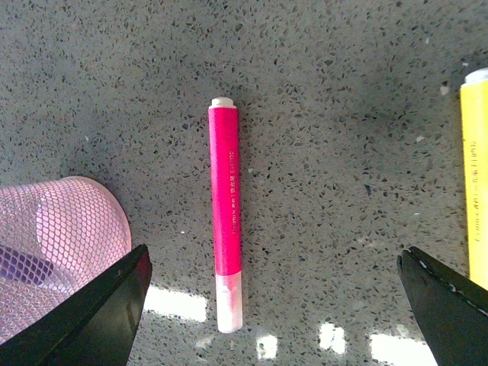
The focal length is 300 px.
breadth of the pink pen: 1.4 cm
the pink pen max extent: 13.2 cm
camera-to-pink pen distance: 15.9 cm
